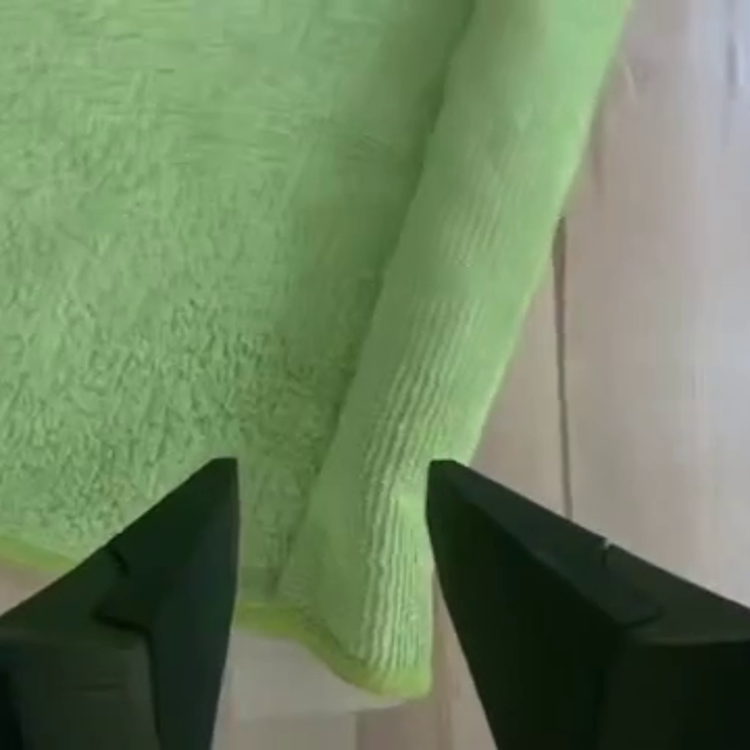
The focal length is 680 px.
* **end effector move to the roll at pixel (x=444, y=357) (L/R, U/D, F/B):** right: 3 cm, up: 0 cm and forward: 6 cm
